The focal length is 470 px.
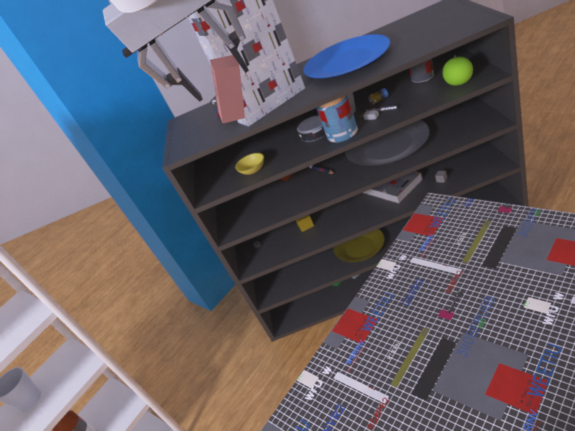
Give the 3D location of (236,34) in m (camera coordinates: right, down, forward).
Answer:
(-0.057, -0.202, 0.524)

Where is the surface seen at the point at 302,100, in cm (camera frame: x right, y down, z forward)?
(3.8, -28.5, 116.1)

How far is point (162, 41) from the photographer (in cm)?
248.0

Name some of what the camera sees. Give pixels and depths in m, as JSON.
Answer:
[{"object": "block", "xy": [228, 88], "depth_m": 0.568}]

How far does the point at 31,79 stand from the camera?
1299 mm

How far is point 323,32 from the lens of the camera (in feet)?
8.50

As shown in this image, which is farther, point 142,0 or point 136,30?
point 136,30

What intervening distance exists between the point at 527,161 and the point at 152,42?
168.8cm

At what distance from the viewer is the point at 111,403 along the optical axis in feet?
4.37

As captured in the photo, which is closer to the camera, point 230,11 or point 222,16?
point 230,11

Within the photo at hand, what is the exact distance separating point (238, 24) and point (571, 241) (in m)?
0.50

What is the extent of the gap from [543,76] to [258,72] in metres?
1.70

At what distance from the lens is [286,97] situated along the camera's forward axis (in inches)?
46.98

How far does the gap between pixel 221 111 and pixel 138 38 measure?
0.14 meters

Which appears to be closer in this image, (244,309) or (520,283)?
(520,283)

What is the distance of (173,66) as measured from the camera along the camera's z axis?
52.4 centimetres

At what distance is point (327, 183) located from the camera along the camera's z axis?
136.8 centimetres

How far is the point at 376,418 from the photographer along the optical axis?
1.723 ft
